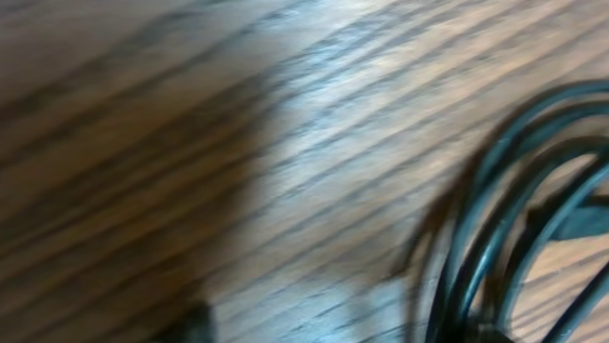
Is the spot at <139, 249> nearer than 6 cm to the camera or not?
Nope

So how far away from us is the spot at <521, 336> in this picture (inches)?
4.8 in

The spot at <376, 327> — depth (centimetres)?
10.9 cm

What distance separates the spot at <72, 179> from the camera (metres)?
0.085 m

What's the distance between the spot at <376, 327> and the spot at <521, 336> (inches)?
2.1 in

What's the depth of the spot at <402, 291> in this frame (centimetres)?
10.8 cm

